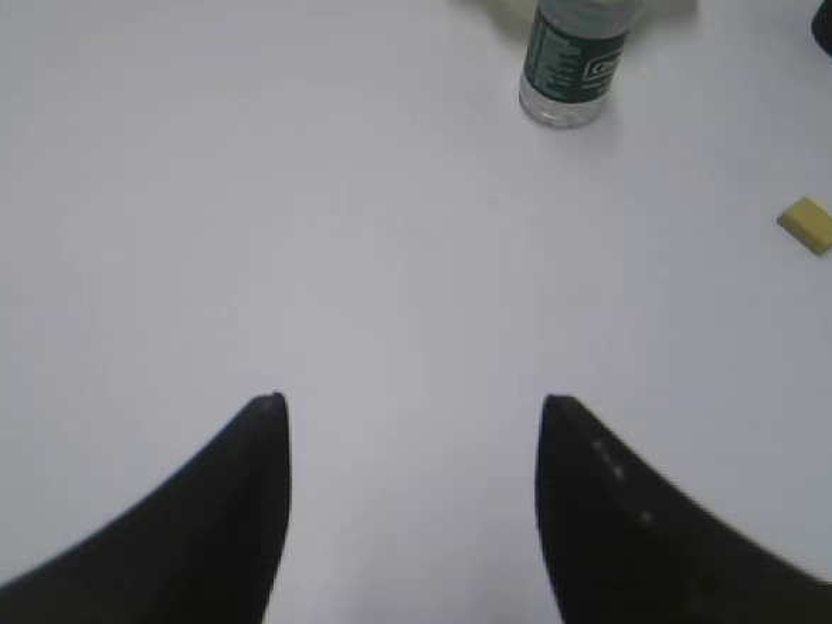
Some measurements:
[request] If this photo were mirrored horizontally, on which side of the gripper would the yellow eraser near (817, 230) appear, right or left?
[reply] left
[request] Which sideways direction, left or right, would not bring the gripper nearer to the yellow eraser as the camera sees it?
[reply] left
